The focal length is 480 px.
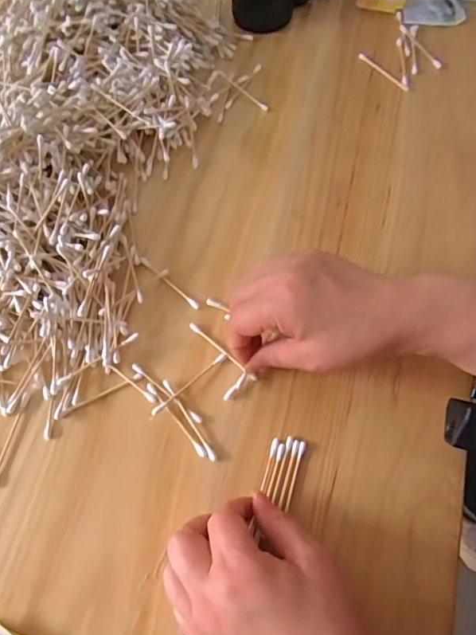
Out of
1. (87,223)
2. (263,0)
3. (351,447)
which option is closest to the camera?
(351,447)

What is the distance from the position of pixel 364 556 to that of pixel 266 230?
0.891ft

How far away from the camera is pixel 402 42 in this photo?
0.557 meters

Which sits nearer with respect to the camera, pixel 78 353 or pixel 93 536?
pixel 93 536

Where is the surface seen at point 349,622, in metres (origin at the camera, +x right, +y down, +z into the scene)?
(0.057, 0.155, 0.237)

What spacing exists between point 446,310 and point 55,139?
0.349 meters

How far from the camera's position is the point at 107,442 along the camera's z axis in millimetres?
346

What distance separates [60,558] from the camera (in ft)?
1.021

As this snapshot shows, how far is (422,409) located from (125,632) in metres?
0.252

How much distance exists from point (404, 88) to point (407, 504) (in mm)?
416

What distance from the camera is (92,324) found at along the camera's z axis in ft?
1.255

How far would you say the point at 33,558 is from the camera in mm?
312

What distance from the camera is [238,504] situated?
29.8 cm

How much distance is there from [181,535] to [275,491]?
0.253 feet

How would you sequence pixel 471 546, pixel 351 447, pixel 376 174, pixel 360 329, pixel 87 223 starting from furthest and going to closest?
pixel 471 546
pixel 376 174
pixel 87 223
pixel 351 447
pixel 360 329

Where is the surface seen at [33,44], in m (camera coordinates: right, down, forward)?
(-0.202, -0.269, 0.490)

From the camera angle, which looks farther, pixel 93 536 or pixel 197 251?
pixel 197 251

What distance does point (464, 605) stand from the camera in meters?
0.759

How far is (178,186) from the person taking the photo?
18.39 inches

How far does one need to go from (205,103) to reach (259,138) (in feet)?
0.207

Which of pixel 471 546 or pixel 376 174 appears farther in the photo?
pixel 471 546

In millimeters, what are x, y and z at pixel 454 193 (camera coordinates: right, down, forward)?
(199, -113, 458)

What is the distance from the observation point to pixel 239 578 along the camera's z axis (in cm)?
24.3
